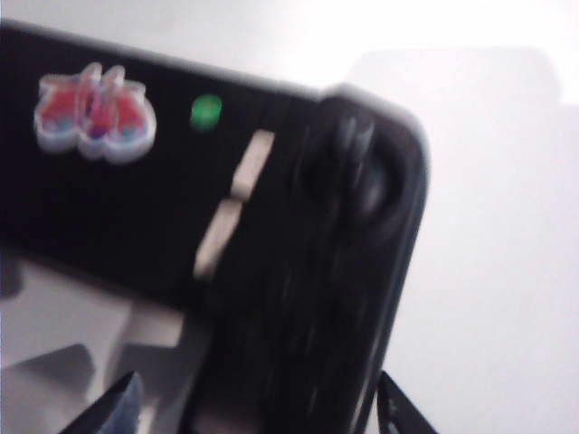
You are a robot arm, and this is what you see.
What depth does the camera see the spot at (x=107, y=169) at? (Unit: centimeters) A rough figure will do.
12

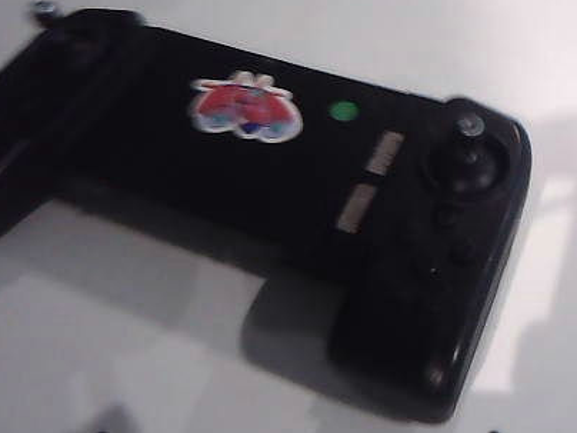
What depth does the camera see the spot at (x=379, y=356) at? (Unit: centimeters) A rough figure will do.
18

